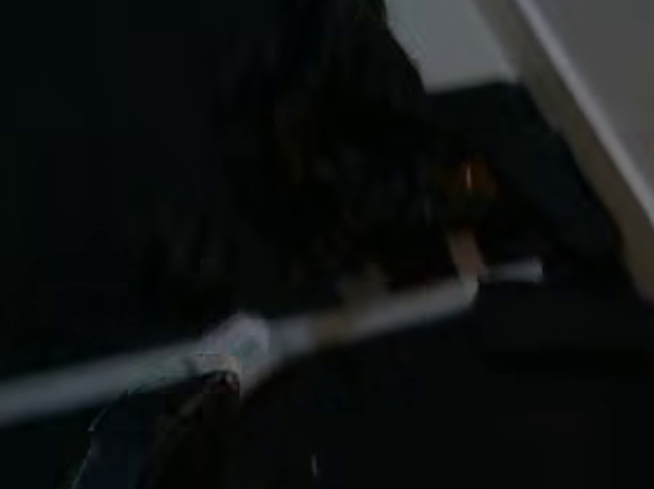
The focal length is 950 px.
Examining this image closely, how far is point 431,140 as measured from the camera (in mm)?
934

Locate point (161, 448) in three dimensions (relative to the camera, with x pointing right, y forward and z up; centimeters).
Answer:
(-1.4, 8.5, -1.8)

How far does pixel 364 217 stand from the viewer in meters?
0.869

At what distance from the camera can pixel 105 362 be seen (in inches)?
34.18

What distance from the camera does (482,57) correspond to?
3.655 feet

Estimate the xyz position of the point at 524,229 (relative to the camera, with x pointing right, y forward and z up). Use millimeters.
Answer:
(201, 951, 16)

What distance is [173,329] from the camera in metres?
0.888

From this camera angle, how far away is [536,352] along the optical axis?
2.806 ft

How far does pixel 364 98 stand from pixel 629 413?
1.273 ft

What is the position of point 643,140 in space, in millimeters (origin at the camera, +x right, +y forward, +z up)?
(302, 878, 99)

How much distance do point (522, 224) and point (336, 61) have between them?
248mm

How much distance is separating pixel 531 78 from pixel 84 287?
529 mm

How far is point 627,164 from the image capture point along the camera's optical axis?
0.902m

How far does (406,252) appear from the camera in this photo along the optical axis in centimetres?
92.2

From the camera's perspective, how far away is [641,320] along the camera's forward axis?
0.859 metres

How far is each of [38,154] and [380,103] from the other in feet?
1.179

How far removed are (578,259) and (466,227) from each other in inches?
4.54

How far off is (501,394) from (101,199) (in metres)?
0.442
